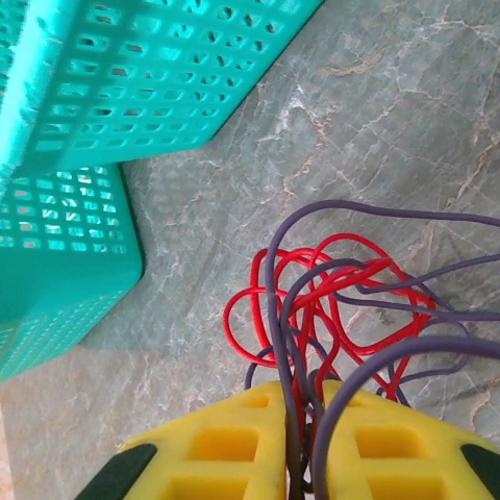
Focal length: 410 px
<question>left or right to line up w/ the teal basket seen at (56, 257)?</question>
<answer>left</answer>
<question>How far ahead, along the approach direction, is the teal basket seen at (56, 257) from the gripper fingers, in cm? Number only.</question>
<answer>14.1</answer>
